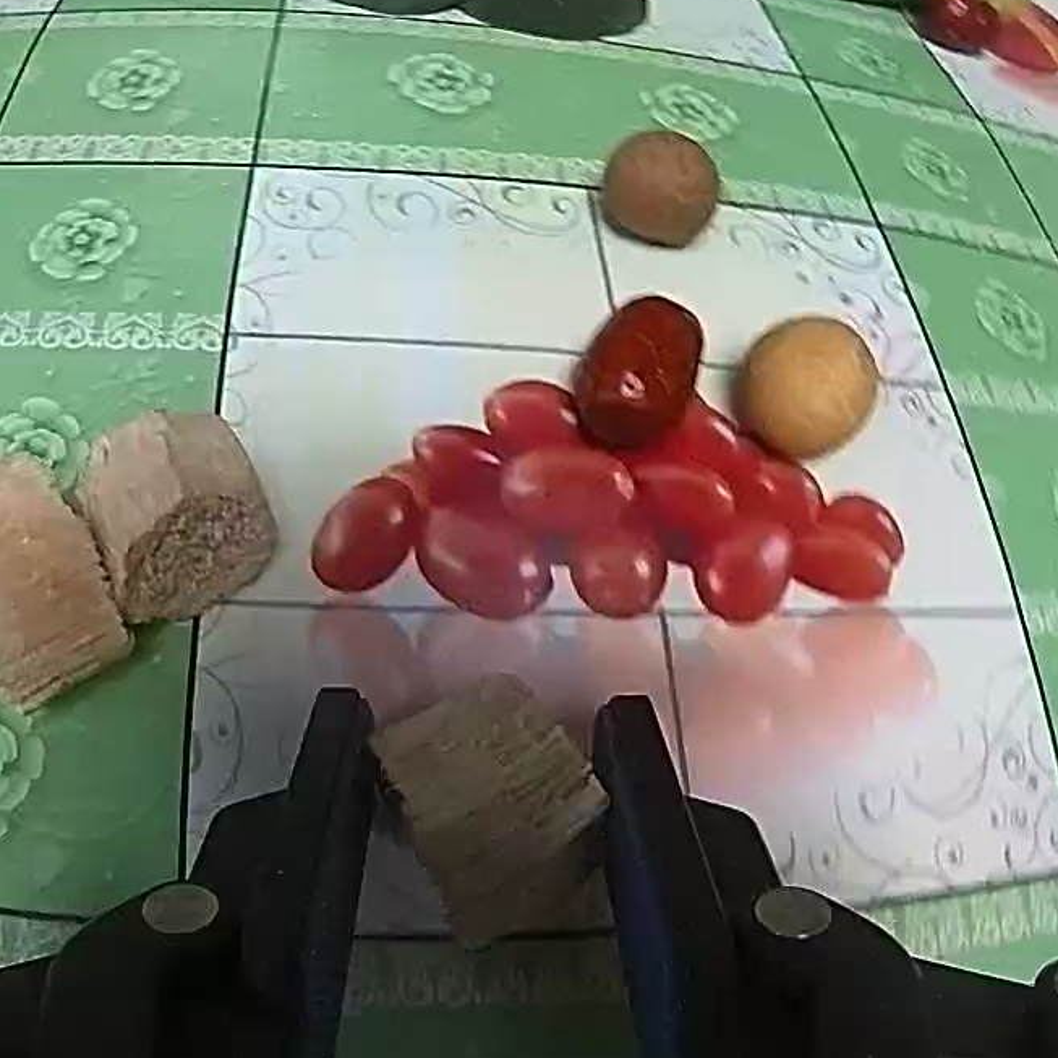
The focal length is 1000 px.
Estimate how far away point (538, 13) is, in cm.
23.3
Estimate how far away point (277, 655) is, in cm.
13.4
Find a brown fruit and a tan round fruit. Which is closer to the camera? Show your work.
Brown fruit: pixel (656, 188), depth ~ 17.7 cm
Tan round fruit: pixel (810, 378), depth ~ 15.1 cm
Depths: 15.1 < 17.7
Closer: tan round fruit
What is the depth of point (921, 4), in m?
0.27
